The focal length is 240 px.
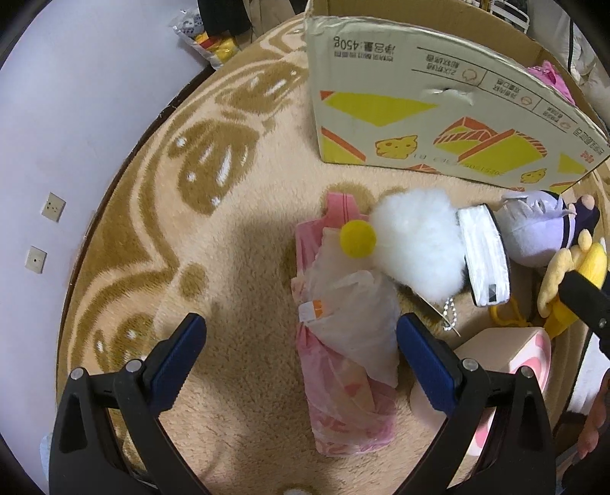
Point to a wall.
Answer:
(76, 114)

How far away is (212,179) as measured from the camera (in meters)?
0.183

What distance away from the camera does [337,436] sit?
92mm

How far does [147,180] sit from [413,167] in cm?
24.0

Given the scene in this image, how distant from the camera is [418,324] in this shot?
0.300 feet

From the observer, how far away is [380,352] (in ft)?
0.310

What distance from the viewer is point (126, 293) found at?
15.9 centimetres

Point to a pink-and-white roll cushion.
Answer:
(507, 354)

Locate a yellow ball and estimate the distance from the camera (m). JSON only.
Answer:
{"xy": [358, 238], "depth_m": 0.096}

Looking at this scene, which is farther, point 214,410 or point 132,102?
point 132,102

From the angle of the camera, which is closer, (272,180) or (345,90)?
(345,90)

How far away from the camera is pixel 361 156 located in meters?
0.148

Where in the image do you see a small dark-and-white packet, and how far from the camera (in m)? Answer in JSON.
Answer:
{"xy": [484, 259], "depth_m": 0.081}

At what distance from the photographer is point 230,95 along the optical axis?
0.698ft

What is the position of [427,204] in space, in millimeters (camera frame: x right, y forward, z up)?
(58, 97, 20)

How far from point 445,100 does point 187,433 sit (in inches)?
9.94

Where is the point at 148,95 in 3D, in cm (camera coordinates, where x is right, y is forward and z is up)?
(-65.5, 68.6, 65.7)

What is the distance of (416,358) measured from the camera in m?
0.082

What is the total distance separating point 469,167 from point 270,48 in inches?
12.68

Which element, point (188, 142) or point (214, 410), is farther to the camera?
point (188, 142)

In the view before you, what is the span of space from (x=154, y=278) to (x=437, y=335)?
206mm
